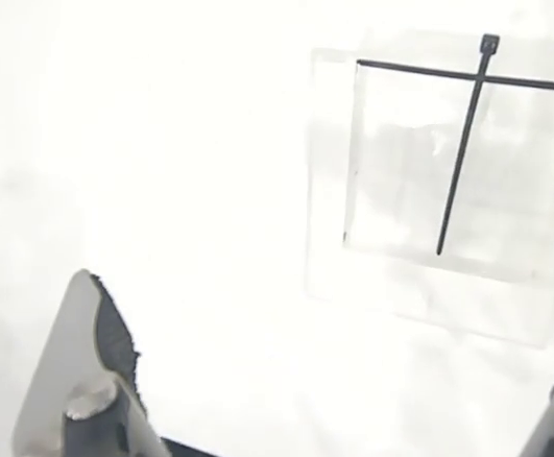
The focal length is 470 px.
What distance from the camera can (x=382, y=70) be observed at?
0.601 ft

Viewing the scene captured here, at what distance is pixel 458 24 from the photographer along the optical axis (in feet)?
0.533

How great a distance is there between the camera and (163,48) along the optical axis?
0.751 ft

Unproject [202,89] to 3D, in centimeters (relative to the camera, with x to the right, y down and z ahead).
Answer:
(-3.0, -6.3, 22.8)

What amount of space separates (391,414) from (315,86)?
175mm

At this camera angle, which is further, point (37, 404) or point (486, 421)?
point (486, 421)

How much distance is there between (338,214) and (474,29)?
0.098 metres

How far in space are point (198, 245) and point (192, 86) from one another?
0.084m

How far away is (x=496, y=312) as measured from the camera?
0.639 ft

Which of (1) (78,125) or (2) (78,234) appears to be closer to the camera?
(1) (78,125)

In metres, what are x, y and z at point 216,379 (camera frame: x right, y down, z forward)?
(-0.033, 0.094, 0.301)

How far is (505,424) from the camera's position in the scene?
21.3cm

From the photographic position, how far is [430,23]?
0.168 m

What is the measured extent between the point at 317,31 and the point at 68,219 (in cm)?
19.2

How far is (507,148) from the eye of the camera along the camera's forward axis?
0.552 feet

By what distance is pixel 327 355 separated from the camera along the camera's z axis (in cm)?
25.1

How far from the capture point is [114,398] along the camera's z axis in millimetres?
89

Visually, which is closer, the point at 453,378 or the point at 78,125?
the point at 453,378

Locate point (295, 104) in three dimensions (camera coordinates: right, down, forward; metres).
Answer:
(0.011, -0.054, 0.208)

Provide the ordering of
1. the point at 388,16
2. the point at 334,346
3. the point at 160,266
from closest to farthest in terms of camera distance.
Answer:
1. the point at 388,16
2. the point at 334,346
3. the point at 160,266

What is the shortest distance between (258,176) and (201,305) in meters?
0.092

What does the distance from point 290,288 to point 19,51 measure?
0.176m

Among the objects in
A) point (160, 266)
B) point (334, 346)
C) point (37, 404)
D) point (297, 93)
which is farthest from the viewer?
point (160, 266)
